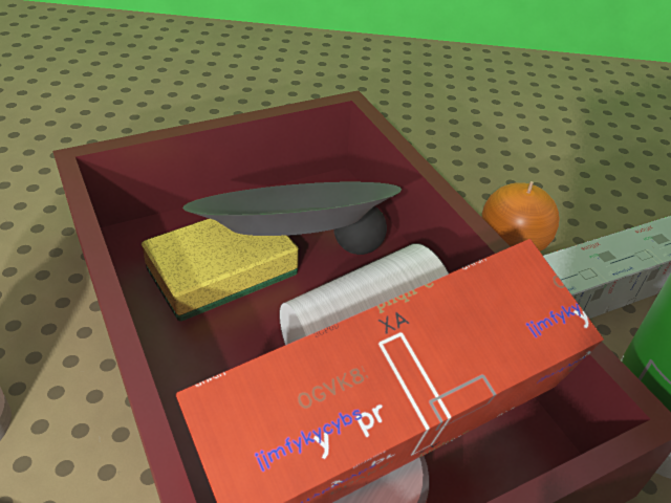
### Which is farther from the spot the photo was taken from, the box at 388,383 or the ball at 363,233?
the ball

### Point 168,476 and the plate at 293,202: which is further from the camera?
the plate at 293,202

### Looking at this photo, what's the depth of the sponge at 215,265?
47.5 cm

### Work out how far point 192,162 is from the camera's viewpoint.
54.0 cm

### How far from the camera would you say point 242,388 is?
29.9 cm

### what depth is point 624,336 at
48.8 cm

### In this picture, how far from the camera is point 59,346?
45.5 cm

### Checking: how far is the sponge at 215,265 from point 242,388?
18.9 cm

